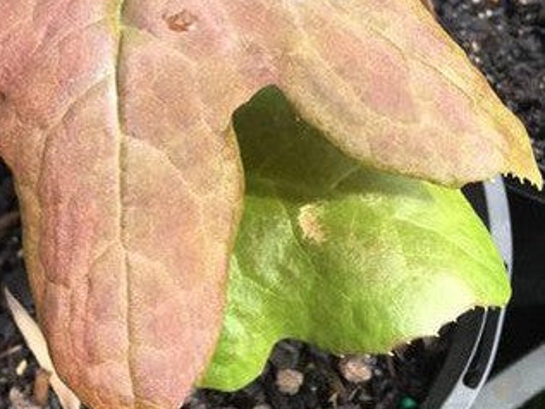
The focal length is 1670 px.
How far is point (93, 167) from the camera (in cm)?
36.0
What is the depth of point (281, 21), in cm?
36.5
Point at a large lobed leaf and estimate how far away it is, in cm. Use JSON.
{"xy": [341, 250], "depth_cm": 40.3}
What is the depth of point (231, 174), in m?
0.361
